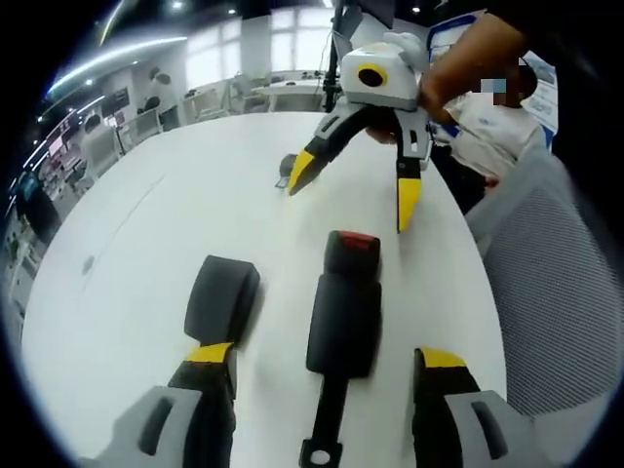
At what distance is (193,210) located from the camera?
24.5 cm

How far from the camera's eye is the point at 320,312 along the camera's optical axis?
0.142m

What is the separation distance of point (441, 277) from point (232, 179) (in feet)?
1.049

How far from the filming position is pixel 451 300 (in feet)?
0.589

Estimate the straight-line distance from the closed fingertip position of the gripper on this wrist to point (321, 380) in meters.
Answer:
0.041

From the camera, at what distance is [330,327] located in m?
0.134

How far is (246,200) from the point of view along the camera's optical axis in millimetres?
260

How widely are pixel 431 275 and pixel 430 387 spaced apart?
0.507ft

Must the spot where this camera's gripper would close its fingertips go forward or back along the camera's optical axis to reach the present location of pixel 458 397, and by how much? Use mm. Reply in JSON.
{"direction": "back", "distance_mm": 62}

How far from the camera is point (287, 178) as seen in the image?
0.292 m

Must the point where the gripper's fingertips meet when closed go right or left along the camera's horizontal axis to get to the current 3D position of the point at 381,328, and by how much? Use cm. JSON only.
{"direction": "right", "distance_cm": 4.8}

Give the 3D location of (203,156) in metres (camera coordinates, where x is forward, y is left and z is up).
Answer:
(0.361, 0.253, 0.208)

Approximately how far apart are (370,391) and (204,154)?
497 millimetres

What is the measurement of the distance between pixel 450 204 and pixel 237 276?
0.326m

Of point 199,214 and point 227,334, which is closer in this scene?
point 227,334

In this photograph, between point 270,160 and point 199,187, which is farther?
point 270,160

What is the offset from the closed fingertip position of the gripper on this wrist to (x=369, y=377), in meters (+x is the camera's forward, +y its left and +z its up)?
(0.020, -0.033, -0.037)

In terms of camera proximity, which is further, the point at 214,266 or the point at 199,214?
the point at 199,214

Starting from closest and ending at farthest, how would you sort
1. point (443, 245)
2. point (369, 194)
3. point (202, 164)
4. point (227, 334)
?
point (227, 334), point (443, 245), point (369, 194), point (202, 164)

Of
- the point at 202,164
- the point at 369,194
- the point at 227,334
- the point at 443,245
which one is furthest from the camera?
the point at 202,164

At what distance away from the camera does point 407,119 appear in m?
0.167

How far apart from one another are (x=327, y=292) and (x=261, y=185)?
0.205 m

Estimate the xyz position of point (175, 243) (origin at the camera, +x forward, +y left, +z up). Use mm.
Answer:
(207, 175, 12)

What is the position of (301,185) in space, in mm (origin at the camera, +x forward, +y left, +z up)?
(224, 21, 75)

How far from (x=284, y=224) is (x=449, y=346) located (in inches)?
8.48

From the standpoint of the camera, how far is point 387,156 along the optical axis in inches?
14.80

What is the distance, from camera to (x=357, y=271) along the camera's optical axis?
0.173m
